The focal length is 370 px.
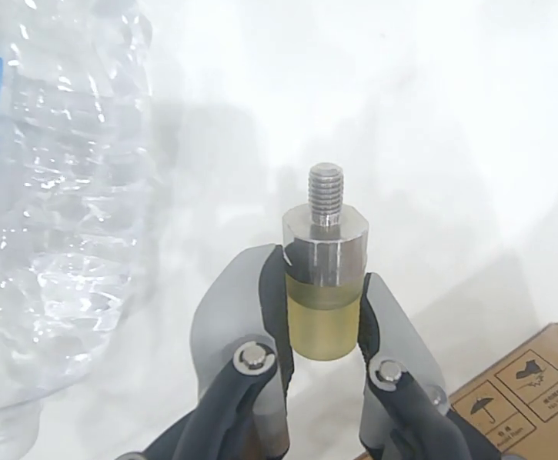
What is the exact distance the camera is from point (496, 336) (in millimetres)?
232

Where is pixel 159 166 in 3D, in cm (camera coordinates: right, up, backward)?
(-4.9, 2.6, -16.4)

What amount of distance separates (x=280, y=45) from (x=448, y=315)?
6.94 inches

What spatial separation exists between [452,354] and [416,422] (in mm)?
189

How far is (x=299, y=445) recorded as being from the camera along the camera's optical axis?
231mm

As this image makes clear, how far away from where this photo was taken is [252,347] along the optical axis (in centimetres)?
8.3

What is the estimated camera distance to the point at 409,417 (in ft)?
0.231

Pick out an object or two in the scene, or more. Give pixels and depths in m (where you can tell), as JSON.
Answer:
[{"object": "clear bottle", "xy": [11, 188]}, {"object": "threaded stud", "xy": [326, 191], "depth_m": 0.099}]

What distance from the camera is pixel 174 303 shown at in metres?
0.184

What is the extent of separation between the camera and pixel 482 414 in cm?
21.2

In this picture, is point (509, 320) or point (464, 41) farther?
point (509, 320)

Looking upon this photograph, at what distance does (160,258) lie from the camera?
0.176 metres

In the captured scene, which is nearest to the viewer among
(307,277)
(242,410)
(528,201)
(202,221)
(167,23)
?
(242,410)

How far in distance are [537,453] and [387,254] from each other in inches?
5.60

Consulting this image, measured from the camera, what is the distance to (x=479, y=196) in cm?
19.5

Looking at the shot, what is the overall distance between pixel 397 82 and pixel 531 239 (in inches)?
5.22

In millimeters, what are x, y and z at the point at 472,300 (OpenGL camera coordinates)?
(124, -44, -218)

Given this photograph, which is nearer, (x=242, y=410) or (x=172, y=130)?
(x=242, y=410)
